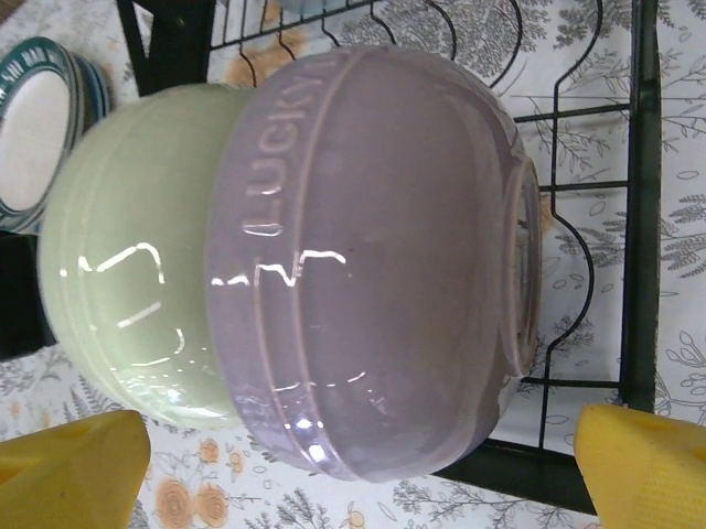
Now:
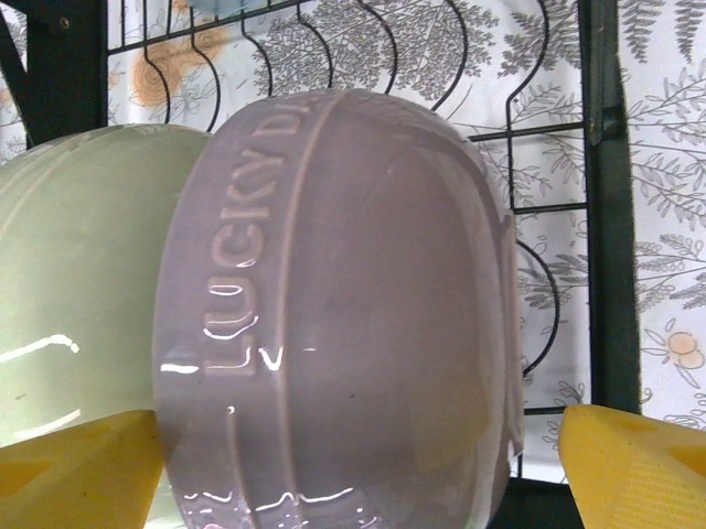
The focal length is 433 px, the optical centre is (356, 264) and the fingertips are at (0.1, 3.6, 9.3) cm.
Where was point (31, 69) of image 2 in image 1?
[151, 58]
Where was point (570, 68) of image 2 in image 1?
[627, 33]
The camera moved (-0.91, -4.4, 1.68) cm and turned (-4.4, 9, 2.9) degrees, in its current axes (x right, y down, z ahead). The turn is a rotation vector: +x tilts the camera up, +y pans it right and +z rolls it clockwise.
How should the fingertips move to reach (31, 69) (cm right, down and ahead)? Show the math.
Same point in image 1: (151, 58)
Lens distortion: small
With the camera's turn undone = (151, 58) rotated by (4.4, -9, -2.9) degrees = (36, 6)
Disparity in y = 6 − 69 = -63 px
Pixels from centre = 6 − 264 = -258 px
Depth = (focal length × move down − pixels from centre × move ahead) / disparity = (433 × (-4.4) − (-258) × 1.68) / (-63) = (-1905.2 − (-433.44)) / (-63) = -1471.76 / (-63) = 23.4 cm
Right of the camera ≈ -17.8 cm
Down from the camera ≈ -10.7 cm
From the fingertips = (right, down, depth) − fingertips = (-17.8, -10.7, 23.4) − (0.1, 3.6, 9.3) = (-17.9, -14.3, 14.1) cm
Between the fingers? no
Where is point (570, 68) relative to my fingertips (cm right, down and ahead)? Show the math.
Same point in image 1: (627, 33)
Lens distortion: small
With the camera's turn undone = (627, 33) rotated by (4.4, -9, -2.9) degrees = (538, -2)
Disparity in y = -2 − 68 = -70 px
Pixels from centre = -2 − 264 = -266 px
Depth = (focal length × move down − pixels from centre × move ahead) / disparity = (433 × (-4.4) − (-266) × 1.68) / (-70) = (-1905.2 − (-446.88)) / (-70) = -1458.32 / (-70) = 20.8 cm
Right of the camera ≈ 10.4 cm
Down from the camera ≈ -9.6 cm
From the fingertips = (right, down, depth) − fingertips = (10.4, -9.6, 20.8) − (0.1, 3.6, 9.3) = (10.3, -13.2, 11.5) cm
Between the fingers? no
